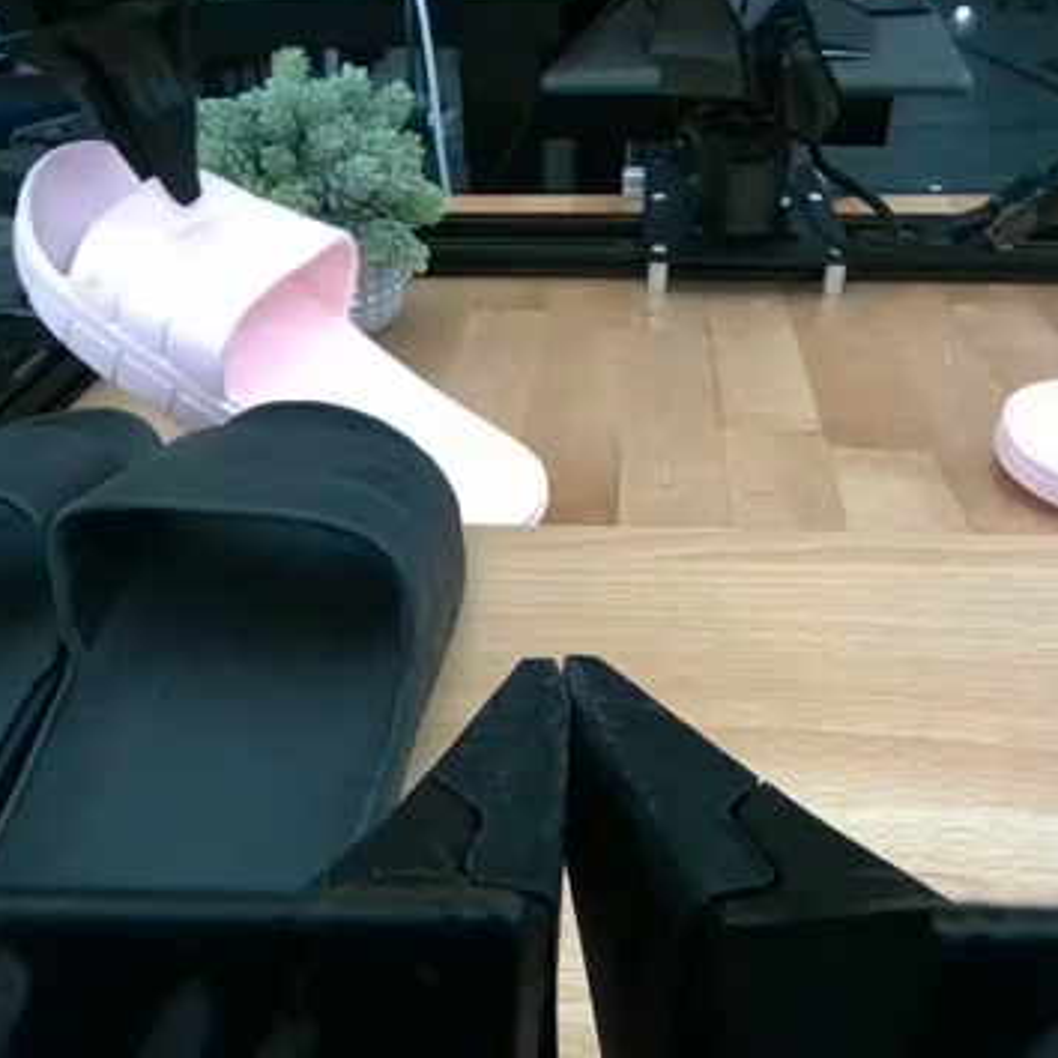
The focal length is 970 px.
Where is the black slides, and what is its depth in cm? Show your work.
Position in the image: (106, 670)
Opposite edges: (73, 625), (421, 711)
Apparent size = √((421 - 73)² + (711 - 625)²) = 358 px
True size ≈ 8.9 cm
Distance = focal length · true size / apparent size = 970 · 8.9 / 358 = 24.1 cm
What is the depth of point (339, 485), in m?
0.243
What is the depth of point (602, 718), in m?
0.086
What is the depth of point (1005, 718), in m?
0.258
